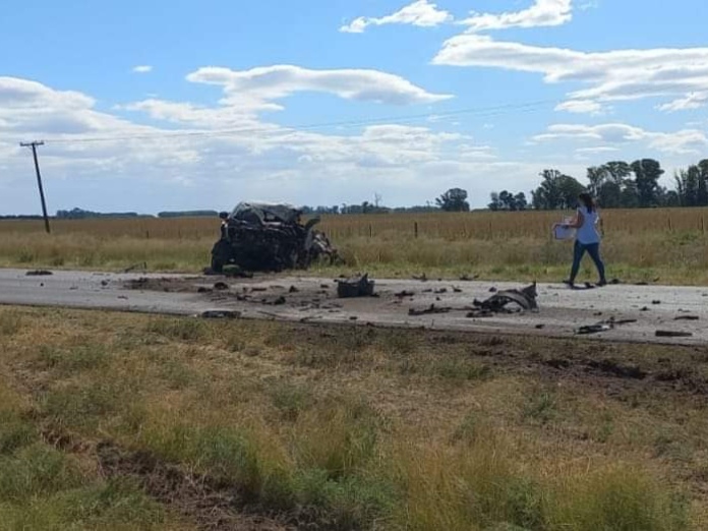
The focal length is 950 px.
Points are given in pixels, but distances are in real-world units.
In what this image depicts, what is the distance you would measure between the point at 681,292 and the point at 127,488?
11197mm

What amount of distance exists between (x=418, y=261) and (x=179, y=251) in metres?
10.3

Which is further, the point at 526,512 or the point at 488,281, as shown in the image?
the point at 488,281

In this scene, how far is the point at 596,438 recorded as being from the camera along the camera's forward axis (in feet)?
22.8

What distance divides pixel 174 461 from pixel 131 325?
704 cm

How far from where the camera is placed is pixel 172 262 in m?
27.3

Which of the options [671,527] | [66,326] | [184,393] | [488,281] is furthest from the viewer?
[488,281]

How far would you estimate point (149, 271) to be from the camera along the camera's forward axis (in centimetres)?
2494

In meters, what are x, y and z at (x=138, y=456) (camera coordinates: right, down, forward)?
(-1.59, 1.41, 7.06)

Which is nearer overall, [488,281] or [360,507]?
[360,507]

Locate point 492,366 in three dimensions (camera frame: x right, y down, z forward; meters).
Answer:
(1.39, 1.01, 9.49)

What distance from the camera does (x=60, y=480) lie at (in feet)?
21.1

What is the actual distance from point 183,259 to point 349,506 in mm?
24021

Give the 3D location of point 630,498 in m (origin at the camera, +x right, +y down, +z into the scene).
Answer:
(1.47, 1.24, 5.04)

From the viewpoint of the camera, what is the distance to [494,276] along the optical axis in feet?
65.0

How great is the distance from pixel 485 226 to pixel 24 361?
35.8 meters

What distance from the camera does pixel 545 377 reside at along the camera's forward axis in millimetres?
8919

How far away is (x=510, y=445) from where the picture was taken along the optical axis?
655cm

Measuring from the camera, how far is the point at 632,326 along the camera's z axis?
11.7m

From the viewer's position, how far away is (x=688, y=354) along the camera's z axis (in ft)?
31.3

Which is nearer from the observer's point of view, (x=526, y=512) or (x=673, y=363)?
(x=526, y=512)

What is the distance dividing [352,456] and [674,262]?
16.9 m

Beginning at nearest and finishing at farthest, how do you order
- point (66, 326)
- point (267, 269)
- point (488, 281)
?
point (66, 326) → point (488, 281) → point (267, 269)
